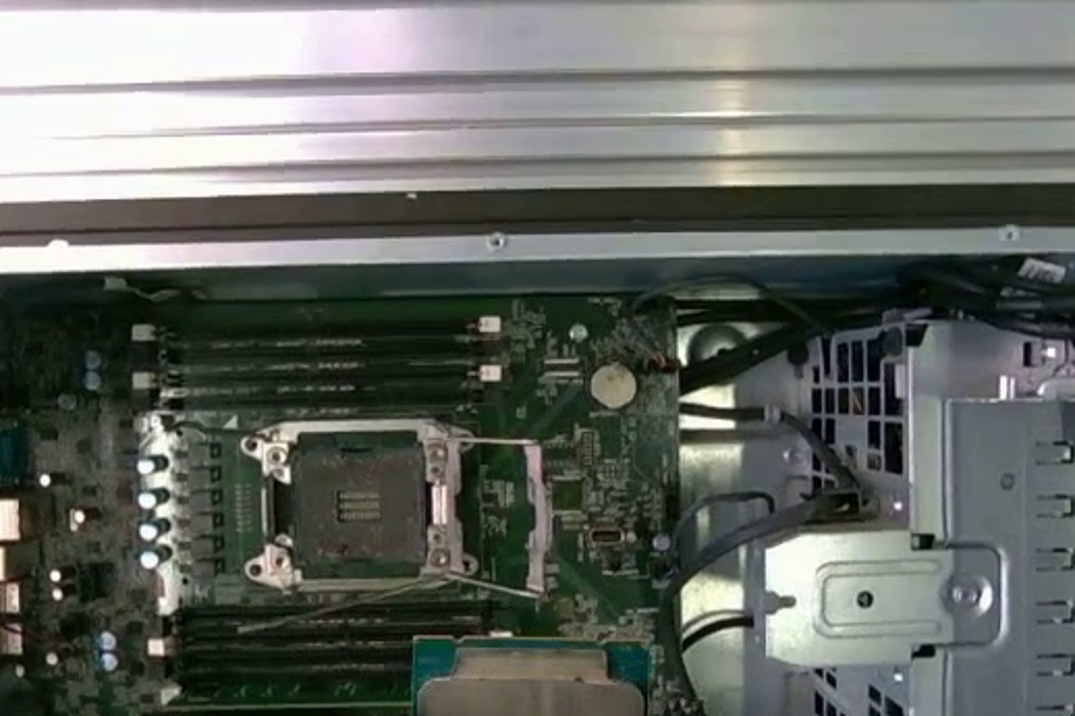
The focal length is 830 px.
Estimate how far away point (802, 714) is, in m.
0.387
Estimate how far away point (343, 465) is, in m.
0.364
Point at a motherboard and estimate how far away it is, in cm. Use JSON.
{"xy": [283, 492], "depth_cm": 36.5}
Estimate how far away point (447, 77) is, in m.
0.384
